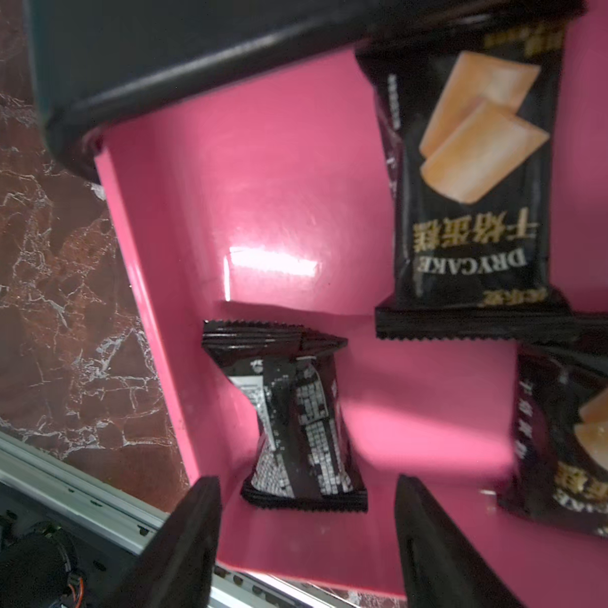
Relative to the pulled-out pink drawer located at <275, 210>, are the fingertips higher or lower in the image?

lower

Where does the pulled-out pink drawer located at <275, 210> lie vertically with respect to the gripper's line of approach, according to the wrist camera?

60 millimetres up

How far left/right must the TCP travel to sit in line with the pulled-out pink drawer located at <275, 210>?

11 millimetres to the left

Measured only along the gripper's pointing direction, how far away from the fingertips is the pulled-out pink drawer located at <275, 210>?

approx. 57 millimetres

